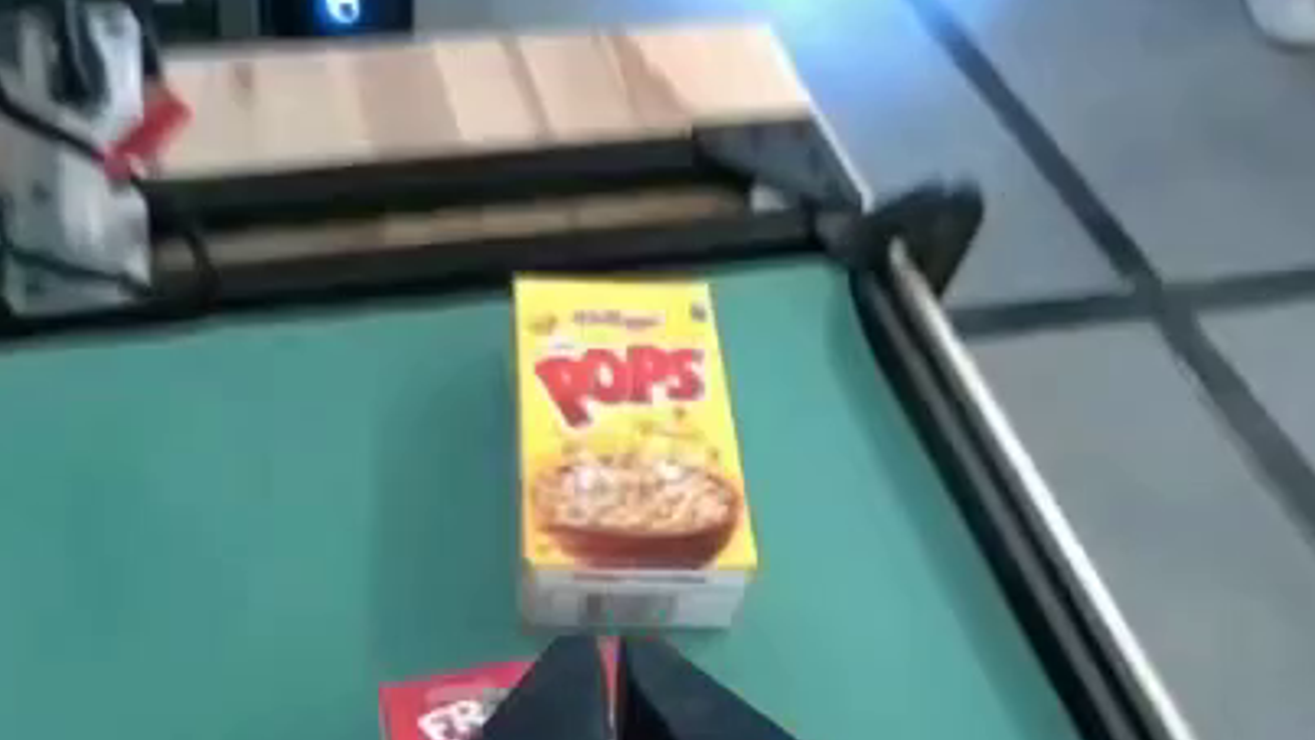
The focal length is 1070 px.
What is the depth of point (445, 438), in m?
0.364
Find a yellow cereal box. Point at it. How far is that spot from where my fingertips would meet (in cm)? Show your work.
Where the fingertips would meet: at (633, 697), depth ≈ 10.9 cm
Yellow cereal box: at (641, 555), depth ≈ 30.3 cm
Ahead = object depth - fingertip depth = 30.3 - 10.9 = 19.4 cm
Right of the fingertips ≈ 2.1 cm
Down from the fingertips ≈ -0.7 cm
Straight-line distance = √(ahead² + right² + down²) = √(19.4² + 2.1² + (-0.7)²) = 19.5 cm
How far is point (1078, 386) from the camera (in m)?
1.501
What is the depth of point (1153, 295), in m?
1.613
